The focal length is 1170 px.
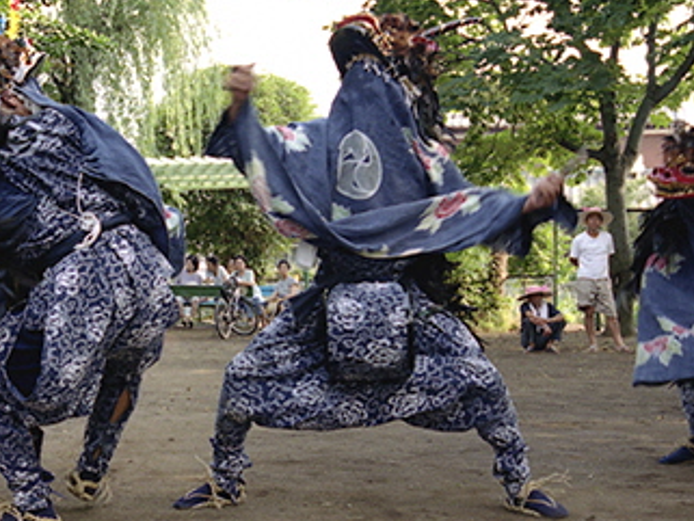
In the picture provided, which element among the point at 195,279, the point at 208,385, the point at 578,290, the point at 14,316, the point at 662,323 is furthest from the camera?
the point at 195,279

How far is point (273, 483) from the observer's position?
5.63 m

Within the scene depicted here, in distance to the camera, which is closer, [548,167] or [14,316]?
[14,316]

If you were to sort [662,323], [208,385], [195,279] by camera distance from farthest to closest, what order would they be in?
[195,279], [208,385], [662,323]

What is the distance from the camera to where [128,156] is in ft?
15.5

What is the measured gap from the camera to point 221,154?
505 cm

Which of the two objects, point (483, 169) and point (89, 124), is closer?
point (89, 124)

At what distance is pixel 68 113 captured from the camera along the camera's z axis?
4.66 meters

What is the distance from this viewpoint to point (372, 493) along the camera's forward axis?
5349mm

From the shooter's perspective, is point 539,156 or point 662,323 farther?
point 539,156

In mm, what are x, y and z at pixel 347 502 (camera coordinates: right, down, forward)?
(-3, 1051, 5122)

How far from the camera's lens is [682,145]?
624cm

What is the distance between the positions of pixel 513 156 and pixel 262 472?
13.9 metres

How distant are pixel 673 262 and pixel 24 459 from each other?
366cm

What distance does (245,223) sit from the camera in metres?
36.6

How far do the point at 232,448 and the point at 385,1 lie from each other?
13.4m

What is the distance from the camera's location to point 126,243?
4.58 meters

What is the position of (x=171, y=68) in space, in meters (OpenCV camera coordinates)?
(-3.75, -4.12, 24.81)

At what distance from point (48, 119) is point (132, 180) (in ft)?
1.36

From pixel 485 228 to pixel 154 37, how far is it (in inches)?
824

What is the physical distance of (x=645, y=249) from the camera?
6.49m

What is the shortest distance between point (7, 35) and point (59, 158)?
27.3 inches

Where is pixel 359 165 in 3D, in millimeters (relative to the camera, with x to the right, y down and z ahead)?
(53, -405, 5005)
